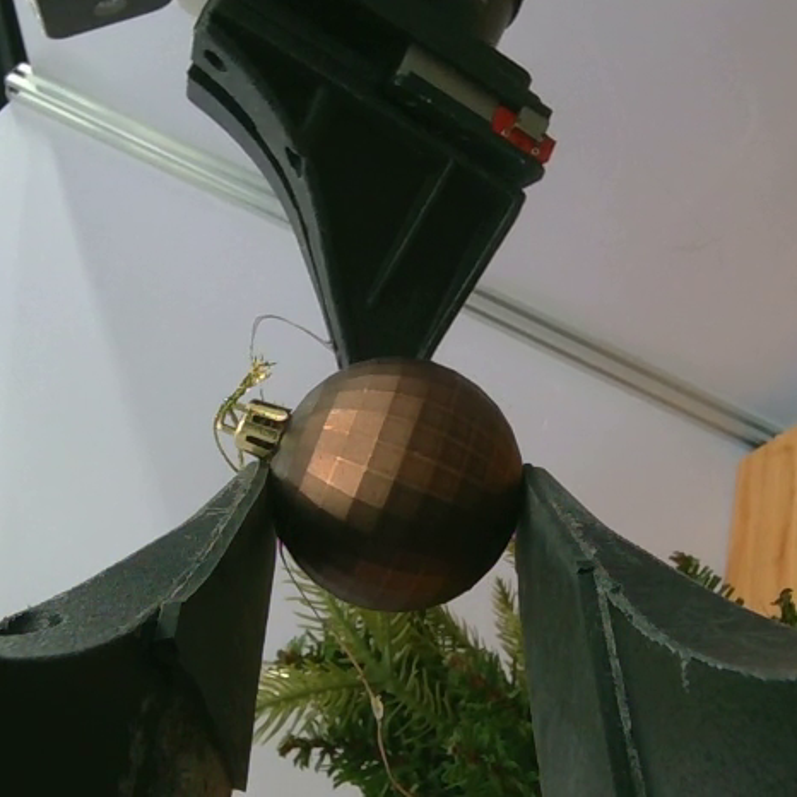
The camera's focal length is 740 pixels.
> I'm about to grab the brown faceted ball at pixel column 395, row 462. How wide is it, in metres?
0.042 metres.
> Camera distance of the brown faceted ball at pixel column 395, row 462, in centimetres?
12.0 centimetres.
